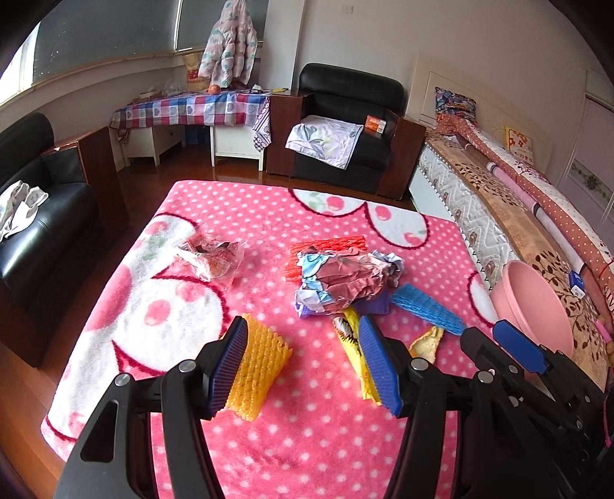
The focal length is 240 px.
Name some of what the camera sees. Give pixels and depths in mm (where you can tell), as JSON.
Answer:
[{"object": "yellow foam net", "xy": [261, 365]}, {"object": "clear plastic wrapper", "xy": [213, 257]}, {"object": "pink polka-dot blanket", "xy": [307, 441], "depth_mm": 147}, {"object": "yellow wrapper", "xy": [355, 353], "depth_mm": 194}, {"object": "black armchair", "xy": [374, 152], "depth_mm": 1250}]

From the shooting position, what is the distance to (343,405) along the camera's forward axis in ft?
0.572

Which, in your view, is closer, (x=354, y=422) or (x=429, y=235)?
(x=354, y=422)

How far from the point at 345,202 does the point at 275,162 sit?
1.200 meters

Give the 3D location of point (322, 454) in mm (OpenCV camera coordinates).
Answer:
(14, 152, 140)

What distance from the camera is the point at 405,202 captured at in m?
1.448

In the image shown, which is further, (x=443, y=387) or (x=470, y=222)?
(x=470, y=222)

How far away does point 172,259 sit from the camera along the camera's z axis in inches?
10.14

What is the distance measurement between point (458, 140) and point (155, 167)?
2253 millimetres

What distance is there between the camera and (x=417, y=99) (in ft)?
4.602

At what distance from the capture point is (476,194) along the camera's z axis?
2.297 ft

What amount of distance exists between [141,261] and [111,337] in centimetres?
10.5

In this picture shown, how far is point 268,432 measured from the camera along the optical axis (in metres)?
0.150

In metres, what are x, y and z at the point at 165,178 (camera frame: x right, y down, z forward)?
(-0.990, -0.582, 1.394)

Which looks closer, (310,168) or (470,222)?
(470,222)

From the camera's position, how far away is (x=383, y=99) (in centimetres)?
142.7

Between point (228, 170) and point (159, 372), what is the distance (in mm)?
1582

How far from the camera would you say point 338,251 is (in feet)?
0.798
